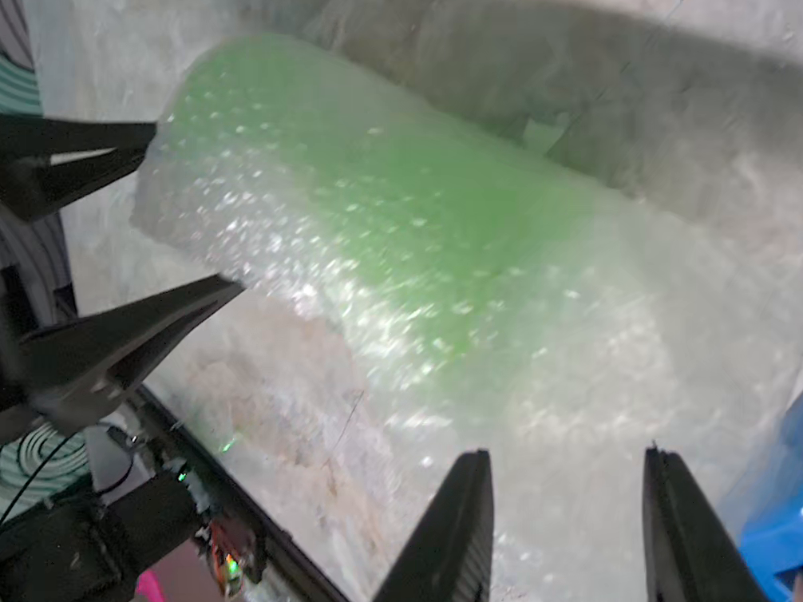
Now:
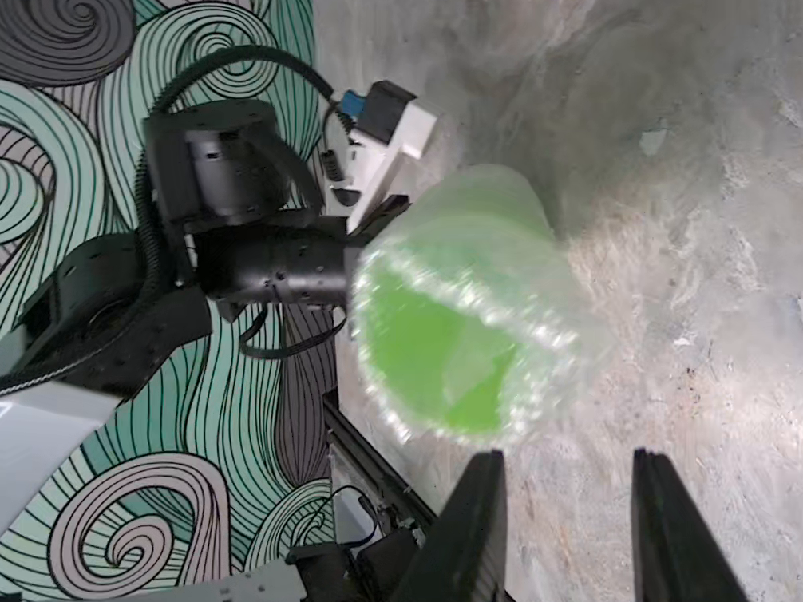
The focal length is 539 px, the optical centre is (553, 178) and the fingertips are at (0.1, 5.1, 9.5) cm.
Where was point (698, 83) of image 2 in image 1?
[624, 82]
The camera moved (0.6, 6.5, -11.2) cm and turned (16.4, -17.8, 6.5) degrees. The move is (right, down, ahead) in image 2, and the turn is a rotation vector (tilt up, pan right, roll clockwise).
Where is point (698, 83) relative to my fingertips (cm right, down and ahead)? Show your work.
In image 1: (624, 82)
Lens distortion: small
With the camera's turn undone = (624, 82) rotated by (-16.4, 17.8, -6.5) degrees = (803, 219)
Disparity in y = 219 − 83 = 136 px
Pixels from centre = 219 − 178 = 41 px
Depth = (focal length × move down − pixels from centre × move ahead) / disparity = (539 × 6.5 − 41 × (-11.2)) / 136 = (3503.5 − (-459.2)) / 136 = 3962.7 / 136 = 29.1 cm
Right of the camera ≈ 7.8 cm
Down from the camera ≈ -4.8 cm
From the fingertips = (right, down, depth) − fingertips = (7.8, -4.8, 29.1) − (0.1, 5.1, 9.5) = (7.7, -9.9, 19.6) cm
If I closed now, would that point be between the fingertips? no
